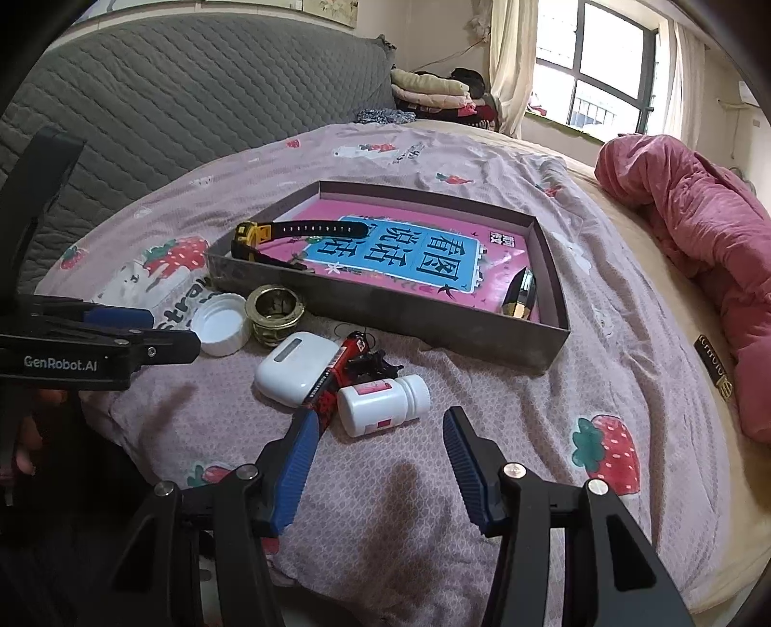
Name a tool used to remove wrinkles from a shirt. An iron
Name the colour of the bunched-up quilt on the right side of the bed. Pink
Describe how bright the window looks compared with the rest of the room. Much brighter, nearly washed out
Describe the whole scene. Black gripper arms with blue pads reach over a bed covered in a pale, strawberry-patterned sheet. A shallow box with a pink printed base holds a couple of items, and a white bottle, a white case, a roll of tape and other small things lie in front of it. Behind are a grey quilted headboard, folded fabrics, a pink quilt and a curtained window.
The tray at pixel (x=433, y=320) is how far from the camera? By my estimate, the tray at pixel (x=433, y=320) is 193 millimetres from the camera.
